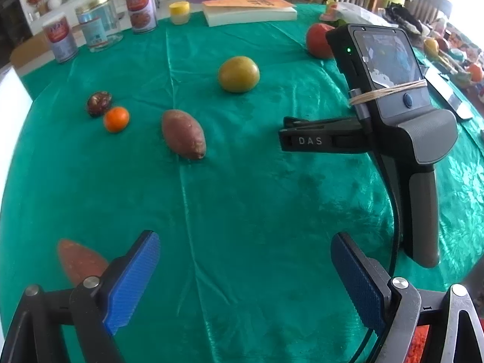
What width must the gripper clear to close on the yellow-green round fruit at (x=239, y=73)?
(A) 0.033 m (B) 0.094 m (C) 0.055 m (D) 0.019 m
C
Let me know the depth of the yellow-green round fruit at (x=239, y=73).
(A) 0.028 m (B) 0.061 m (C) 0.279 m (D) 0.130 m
C
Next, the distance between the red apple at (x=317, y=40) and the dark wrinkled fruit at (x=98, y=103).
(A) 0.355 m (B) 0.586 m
A
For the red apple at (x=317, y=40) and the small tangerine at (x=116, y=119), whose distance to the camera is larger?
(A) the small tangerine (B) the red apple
B
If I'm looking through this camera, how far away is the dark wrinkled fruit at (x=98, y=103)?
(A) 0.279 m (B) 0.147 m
A
